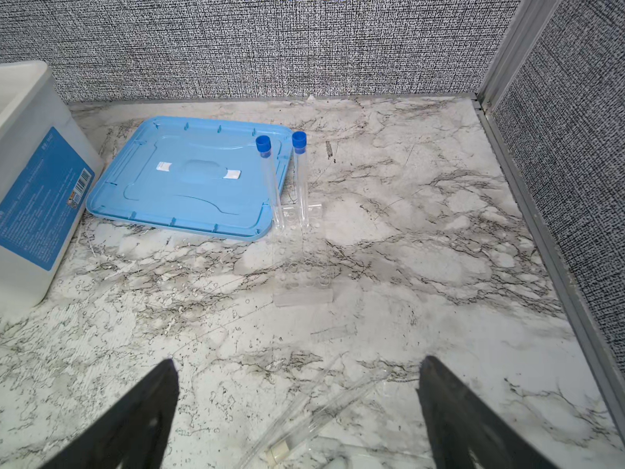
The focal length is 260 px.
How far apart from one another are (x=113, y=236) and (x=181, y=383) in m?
0.257

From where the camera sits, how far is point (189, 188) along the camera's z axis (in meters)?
0.446

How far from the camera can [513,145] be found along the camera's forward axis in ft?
1.750

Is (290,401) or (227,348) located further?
(227,348)

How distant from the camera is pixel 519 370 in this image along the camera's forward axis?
316mm

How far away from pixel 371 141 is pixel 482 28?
0.943 feet

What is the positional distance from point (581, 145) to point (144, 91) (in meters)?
0.859

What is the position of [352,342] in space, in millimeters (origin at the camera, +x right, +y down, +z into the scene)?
(47, 124, 330)

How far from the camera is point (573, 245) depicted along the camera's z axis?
41.6cm

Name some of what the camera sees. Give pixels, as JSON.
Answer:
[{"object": "clear tube", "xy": [318, 418]}]

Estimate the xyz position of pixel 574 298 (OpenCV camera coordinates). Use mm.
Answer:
(327, 75, 356)

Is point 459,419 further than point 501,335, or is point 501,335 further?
point 501,335

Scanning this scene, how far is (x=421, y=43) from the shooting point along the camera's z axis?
527 millimetres

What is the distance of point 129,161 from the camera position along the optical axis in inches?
18.89

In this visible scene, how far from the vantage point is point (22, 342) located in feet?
1.074

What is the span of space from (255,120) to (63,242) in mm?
392

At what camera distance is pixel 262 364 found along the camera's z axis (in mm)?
317

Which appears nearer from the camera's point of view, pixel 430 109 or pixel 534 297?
pixel 534 297
